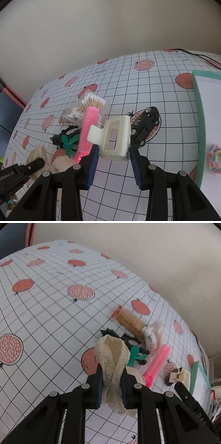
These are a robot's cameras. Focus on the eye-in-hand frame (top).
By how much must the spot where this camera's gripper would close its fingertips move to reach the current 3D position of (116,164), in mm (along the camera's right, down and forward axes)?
(5, 40, 31)

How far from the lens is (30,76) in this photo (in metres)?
0.745

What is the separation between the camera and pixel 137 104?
0.215 metres

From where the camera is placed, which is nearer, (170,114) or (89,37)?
(170,114)

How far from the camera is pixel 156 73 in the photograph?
0.252 meters

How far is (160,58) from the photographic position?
292 millimetres

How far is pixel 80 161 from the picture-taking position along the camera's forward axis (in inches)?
3.26

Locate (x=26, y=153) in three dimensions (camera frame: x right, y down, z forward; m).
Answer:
(-0.329, 0.157, 0.286)

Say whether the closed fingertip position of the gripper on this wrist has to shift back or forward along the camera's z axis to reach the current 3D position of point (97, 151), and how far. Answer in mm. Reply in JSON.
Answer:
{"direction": "back", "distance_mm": 20}

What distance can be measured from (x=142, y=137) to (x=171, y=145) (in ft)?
0.164

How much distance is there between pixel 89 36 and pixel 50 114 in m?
0.413

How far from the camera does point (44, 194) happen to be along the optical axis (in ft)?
0.133

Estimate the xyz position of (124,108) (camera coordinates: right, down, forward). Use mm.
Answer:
(31, -4, 222)

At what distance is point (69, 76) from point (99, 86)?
0.971ft

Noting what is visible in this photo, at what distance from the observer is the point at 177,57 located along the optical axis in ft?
0.877

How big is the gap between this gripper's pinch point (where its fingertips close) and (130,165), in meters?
0.051

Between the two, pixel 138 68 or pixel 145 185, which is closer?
pixel 145 185

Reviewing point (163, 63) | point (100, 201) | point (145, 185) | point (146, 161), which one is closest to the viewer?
point (145, 185)

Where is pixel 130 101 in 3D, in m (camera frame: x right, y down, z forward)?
(0.044, -0.019, 0.228)

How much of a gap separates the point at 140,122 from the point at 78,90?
0.908ft

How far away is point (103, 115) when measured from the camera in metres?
0.228

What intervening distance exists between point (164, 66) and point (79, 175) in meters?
0.322

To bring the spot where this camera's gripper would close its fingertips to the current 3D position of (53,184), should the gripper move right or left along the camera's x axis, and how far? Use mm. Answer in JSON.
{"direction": "left", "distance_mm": 49}

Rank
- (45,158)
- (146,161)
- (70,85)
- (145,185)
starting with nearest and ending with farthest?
(145,185) < (146,161) < (45,158) < (70,85)

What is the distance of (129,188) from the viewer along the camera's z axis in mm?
123

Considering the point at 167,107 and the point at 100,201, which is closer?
the point at 100,201

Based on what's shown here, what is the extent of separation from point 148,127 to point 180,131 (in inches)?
2.29
